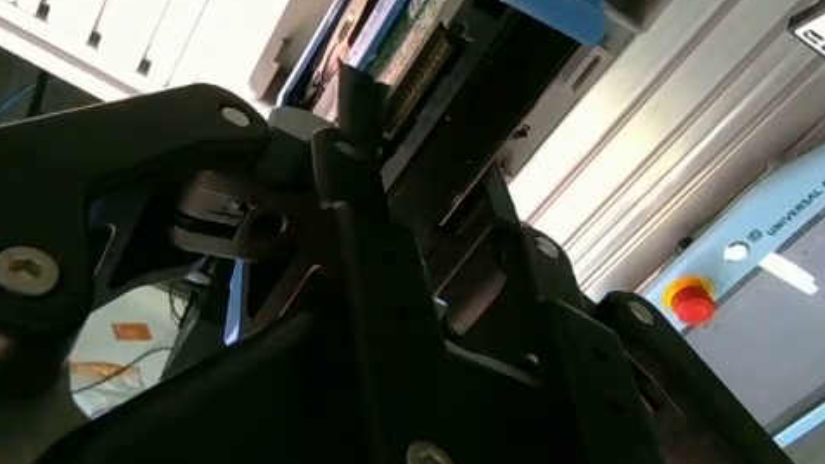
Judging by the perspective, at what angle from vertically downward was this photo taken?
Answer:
36°.
